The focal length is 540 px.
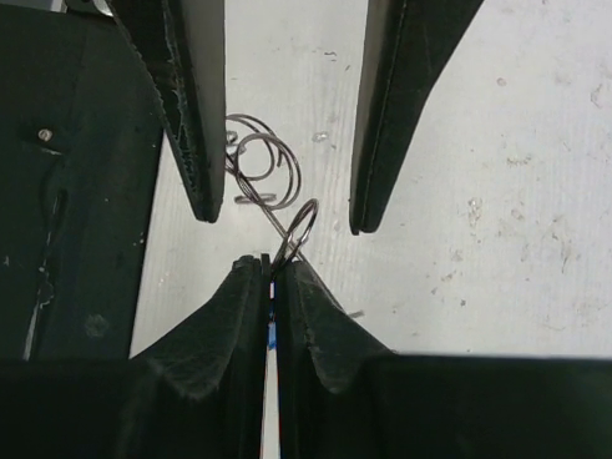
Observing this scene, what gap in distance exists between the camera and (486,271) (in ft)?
1.29

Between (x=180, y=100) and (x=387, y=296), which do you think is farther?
(x=387, y=296)

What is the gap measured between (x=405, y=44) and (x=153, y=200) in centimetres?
29.6

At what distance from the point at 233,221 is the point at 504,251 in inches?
7.65

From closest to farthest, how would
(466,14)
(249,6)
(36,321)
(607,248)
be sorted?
(466,14) → (36,321) → (249,6) → (607,248)

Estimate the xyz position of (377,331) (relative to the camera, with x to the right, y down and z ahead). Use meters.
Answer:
(0.048, 0.069, 0.377)

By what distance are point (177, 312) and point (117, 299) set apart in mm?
40

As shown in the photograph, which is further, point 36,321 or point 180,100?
point 36,321

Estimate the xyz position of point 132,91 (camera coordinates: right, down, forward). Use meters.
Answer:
(-0.119, -0.095, 0.363)

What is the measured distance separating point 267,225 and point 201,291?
0.206 feet

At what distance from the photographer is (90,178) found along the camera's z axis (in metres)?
0.35

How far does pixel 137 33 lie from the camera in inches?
3.53

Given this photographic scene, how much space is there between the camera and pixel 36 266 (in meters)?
0.34

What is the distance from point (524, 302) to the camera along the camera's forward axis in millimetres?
394

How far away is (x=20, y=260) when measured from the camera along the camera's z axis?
34.4cm

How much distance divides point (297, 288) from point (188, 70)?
0.163 ft

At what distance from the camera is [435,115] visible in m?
0.40

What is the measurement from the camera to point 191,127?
105 mm

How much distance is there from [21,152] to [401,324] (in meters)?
0.28

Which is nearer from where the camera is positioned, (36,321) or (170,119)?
(170,119)

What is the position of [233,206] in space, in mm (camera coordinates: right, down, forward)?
(-50, -16, 369)

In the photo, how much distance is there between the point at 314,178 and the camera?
0.38 metres

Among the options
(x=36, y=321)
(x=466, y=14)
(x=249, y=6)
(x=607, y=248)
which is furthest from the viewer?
(x=607, y=248)
